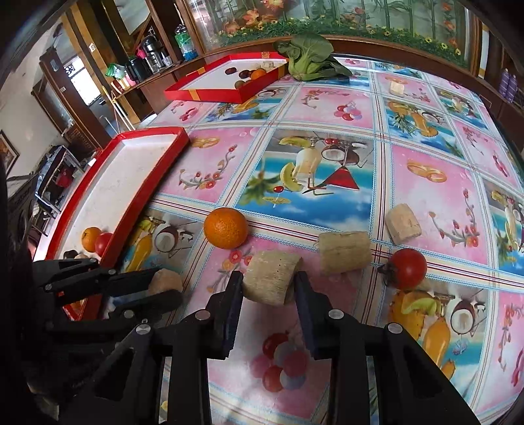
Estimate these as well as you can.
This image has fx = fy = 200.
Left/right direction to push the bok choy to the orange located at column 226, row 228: left.
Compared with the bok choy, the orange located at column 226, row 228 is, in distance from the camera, closer.
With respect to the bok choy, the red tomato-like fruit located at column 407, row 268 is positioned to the right in the frame.
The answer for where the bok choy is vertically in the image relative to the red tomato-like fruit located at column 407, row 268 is up.
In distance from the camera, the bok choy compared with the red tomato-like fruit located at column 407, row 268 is farther.
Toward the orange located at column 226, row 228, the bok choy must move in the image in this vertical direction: down.
